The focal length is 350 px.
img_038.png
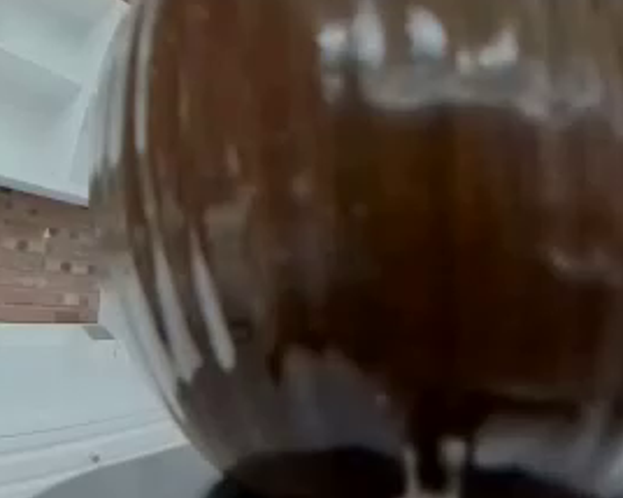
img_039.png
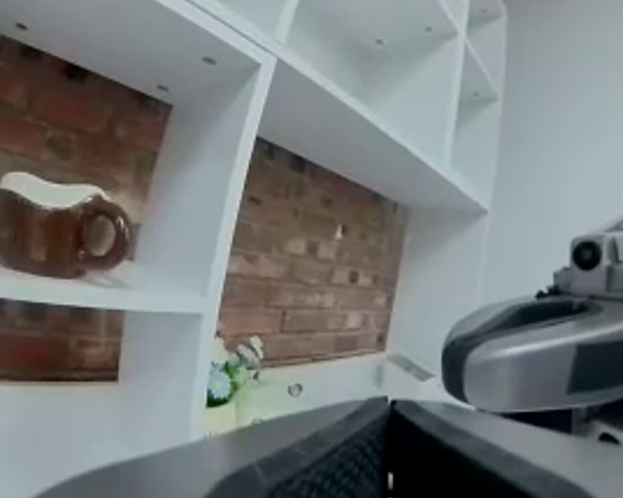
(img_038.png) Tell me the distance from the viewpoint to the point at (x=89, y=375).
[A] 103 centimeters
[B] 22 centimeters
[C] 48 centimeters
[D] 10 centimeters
A

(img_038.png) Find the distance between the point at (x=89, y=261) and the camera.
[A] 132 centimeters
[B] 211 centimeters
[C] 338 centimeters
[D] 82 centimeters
A

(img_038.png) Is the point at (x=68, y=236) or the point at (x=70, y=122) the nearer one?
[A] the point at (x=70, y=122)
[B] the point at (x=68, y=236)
A

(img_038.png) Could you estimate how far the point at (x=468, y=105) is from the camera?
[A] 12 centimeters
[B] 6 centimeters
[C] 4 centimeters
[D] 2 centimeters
C

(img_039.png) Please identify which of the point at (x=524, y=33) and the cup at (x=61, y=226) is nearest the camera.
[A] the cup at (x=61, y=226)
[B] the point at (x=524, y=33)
A

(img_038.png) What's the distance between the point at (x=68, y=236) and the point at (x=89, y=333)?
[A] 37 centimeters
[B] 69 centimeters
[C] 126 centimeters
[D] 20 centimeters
A

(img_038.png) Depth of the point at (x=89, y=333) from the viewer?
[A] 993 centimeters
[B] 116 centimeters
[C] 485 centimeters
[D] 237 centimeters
B

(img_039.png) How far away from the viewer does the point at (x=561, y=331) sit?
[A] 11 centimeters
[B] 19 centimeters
A

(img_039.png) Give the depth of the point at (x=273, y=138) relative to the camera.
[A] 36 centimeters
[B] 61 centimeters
B

